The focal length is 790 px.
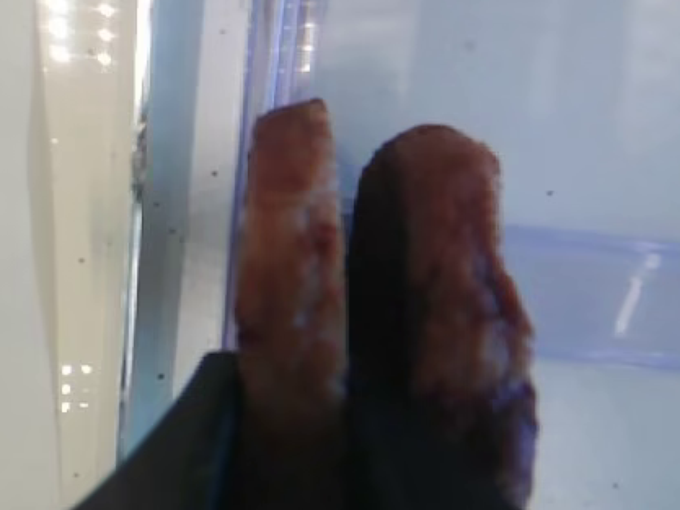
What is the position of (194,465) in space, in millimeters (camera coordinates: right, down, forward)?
(-16, 23, 85)

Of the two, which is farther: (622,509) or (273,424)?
(622,509)

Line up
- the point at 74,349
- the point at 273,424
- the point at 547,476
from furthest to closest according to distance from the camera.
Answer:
the point at 547,476 → the point at 74,349 → the point at 273,424

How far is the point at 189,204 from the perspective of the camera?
7.26 inches

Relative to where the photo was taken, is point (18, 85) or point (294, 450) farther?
point (18, 85)

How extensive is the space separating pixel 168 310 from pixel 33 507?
0.068 m

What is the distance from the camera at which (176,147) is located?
180 millimetres

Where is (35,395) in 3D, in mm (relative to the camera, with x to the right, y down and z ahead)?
(-77, 35, 197)

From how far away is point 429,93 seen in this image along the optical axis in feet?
0.593

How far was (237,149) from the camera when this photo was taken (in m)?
0.181

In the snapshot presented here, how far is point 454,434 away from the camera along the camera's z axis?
0.328 ft

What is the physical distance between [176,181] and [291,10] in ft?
0.152

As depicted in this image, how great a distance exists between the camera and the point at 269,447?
99 millimetres

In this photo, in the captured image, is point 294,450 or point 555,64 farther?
point 555,64

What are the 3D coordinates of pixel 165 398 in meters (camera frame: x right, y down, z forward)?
(-0.044, 0.037, 0.201)

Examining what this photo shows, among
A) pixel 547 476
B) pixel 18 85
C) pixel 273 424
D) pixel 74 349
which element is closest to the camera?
pixel 273 424

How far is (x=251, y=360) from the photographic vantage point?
0.325 feet

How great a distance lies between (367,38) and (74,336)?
0.100 metres

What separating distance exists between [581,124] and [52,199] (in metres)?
0.123

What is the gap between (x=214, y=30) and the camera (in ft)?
0.564

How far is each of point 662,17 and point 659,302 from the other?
69 mm

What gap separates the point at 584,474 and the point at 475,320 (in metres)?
0.136

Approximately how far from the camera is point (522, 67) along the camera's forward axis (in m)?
0.181
